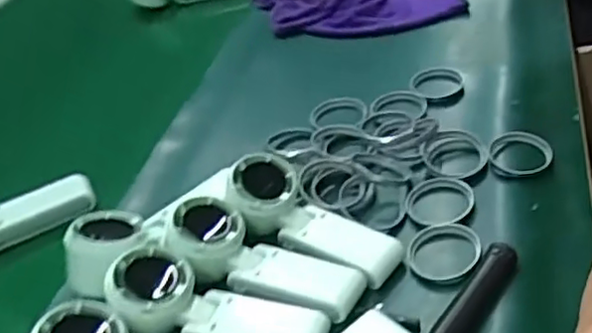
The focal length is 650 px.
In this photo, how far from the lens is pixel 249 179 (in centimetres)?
56.7

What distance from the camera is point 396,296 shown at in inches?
19.67

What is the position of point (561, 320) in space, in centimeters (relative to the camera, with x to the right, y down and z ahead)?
(18.9, 11.0, 43.6)

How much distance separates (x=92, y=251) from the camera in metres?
0.535

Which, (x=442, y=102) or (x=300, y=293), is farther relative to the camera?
(x=442, y=102)

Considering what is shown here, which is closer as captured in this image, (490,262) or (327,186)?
(490,262)

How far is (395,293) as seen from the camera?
503 millimetres

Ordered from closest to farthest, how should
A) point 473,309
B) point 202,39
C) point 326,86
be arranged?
point 473,309 → point 326,86 → point 202,39

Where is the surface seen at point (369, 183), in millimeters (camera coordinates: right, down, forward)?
(66, 15, 583)

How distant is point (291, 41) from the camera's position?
0.837 meters

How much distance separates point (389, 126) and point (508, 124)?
11.8 centimetres

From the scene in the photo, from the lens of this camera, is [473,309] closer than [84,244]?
Yes

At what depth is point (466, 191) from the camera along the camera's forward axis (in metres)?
0.562

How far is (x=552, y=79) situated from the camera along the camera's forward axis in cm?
65.9

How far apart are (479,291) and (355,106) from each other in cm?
29.6

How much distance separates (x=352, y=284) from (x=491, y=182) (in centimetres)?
16.7

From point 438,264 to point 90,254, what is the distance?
26.5 cm

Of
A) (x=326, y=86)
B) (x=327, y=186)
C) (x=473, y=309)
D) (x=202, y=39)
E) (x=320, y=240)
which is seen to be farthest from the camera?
(x=202, y=39)

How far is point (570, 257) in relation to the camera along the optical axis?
0.476 metres

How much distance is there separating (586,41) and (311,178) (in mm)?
437

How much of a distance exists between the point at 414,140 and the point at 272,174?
0.444ft

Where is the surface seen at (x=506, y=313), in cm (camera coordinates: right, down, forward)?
(15.1, 10.6, 44.8)

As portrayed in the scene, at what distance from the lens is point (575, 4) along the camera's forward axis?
32.26 inches
